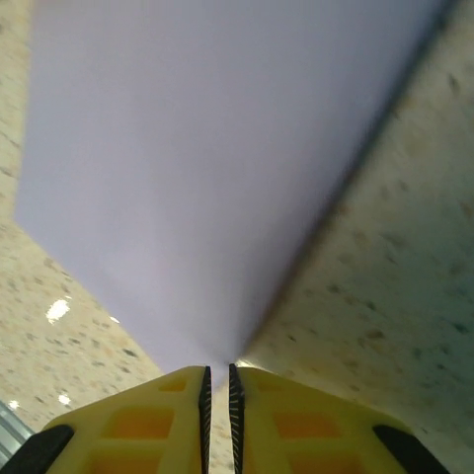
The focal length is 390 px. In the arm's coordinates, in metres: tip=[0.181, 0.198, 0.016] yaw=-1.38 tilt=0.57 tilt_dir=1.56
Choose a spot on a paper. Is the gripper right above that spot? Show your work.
Paper: pixel (203, 168)
Where the gripper would land: (245, 356)
Gap right in the image: about -0.012 m
Gap up in the image: about 0.049 m
Image right, in the arm's axes = (cos(yaw), sin(yaw)) = (cos(-1.38), sin(-1.38)) = (0.190, -0.982)
Image up, in the arm's axes = (-sin(yaw), cos(yaw)) = (0.982, 0.190)
Move = gap right * image right + gap up * image up = -0.012 * (0.190, -0.982) + 0.049 * (0.982, 0.190) = (0.046, 0.021) m
Goal = tip + move = (0.181, 0.198) + (0.046, 0.021) = (0.227, 0.219) m
Distance to move = sqrt(0.046^2 + 0.021^2) = 0.051 m
Lined up (within 0.02 m)? 0.051 >= 0.02, so no
